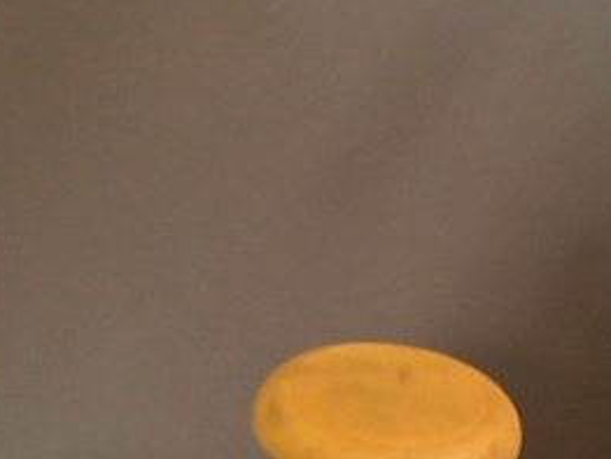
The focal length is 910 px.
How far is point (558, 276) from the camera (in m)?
0.481
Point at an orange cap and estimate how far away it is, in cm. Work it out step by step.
Position in the image: (385, 427)
Endpoints: (255, 429), (518, 429)
Size in pixels = 518 - 255 = 263 px
Physical size ≈ 3.7 cm
Depth = focal length * physical size / size in pixels = 910 * 3.7 / 263 = 12.8 cm
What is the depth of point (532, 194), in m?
0.471
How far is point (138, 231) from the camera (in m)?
0.515
